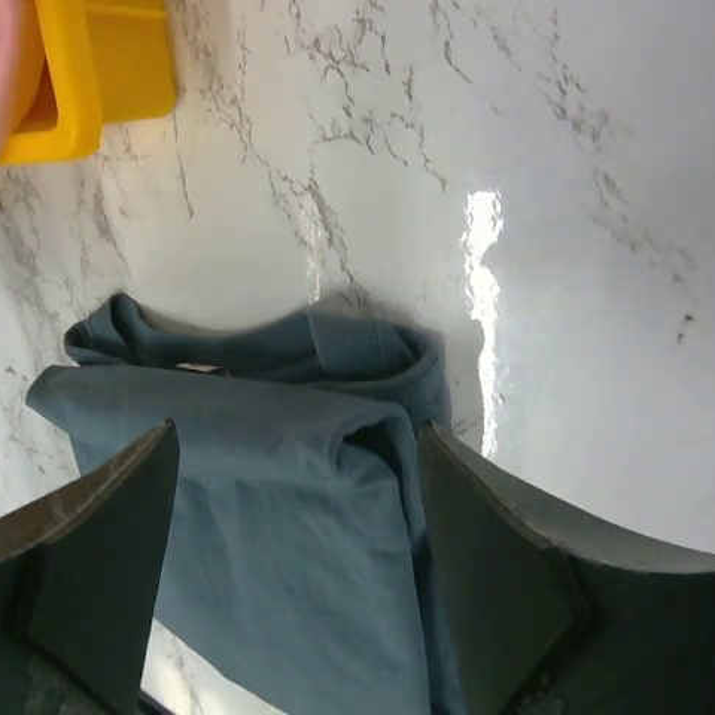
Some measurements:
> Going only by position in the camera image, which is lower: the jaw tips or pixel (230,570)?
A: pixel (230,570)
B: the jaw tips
A
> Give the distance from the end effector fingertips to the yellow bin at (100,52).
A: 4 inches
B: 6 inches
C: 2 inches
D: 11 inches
B
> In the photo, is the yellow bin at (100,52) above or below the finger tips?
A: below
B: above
B
